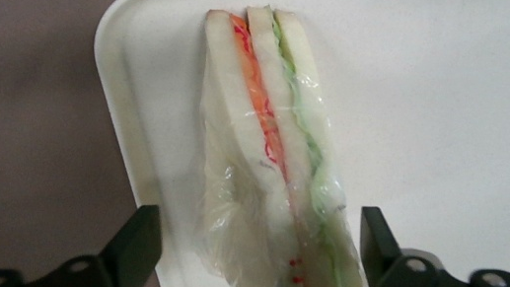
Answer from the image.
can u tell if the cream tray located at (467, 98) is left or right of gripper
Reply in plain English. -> Relative to my fingers, the cream tray located at (467, 98) is on my right.
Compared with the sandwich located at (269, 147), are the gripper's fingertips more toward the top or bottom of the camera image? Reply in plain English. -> The gripper's fingertips are closer to the bottom edge than the sandwich located at (269, 147).
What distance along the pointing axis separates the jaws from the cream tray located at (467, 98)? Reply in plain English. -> Moving straight along its axis, the tool tip reaches the level of the cream tray located at (467, 98) after 4 inches.
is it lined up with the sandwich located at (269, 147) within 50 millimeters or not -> yes
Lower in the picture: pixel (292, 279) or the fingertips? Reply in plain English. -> Pixel (292, 279) is lower in the picture.
